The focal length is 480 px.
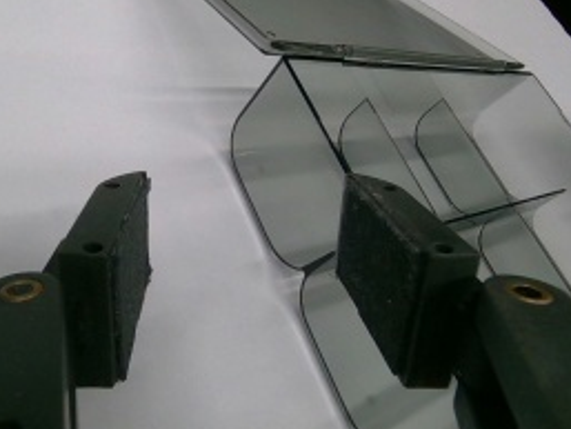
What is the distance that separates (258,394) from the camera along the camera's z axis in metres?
0.143

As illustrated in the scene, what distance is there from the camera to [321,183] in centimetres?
14.9

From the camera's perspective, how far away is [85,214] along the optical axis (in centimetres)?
8.4

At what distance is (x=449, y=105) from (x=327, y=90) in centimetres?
10.2

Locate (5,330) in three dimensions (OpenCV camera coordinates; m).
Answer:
(-0.037, 0.015, 0.059)

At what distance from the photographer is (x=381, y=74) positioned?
196 mm

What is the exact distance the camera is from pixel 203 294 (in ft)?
0.487

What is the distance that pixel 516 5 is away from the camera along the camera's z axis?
50.5cm

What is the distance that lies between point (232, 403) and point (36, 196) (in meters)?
0.082

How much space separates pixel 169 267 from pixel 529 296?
99 mm

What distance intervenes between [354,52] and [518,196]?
0.515 ft

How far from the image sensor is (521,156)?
281mm

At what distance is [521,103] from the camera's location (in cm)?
27.7

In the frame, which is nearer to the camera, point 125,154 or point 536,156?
point 125,154

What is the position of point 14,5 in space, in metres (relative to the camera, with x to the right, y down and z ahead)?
(-0.096, -0.074, 0.158)

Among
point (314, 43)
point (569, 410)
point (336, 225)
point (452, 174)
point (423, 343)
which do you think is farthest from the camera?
point (452, 174)

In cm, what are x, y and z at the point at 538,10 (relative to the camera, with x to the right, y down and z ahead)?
(26.0, -21.3, 54.3)

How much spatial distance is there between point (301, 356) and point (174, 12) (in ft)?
0.500

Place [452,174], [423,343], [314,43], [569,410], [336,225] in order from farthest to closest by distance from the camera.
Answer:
[452,174] > [314,43] > [336,225] > [423,343] > [569,410]

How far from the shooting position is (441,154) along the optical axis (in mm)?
273

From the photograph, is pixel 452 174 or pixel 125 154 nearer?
pixel 125 154

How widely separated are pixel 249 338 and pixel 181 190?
0.054 m

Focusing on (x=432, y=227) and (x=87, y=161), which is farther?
(x=87, y=161)
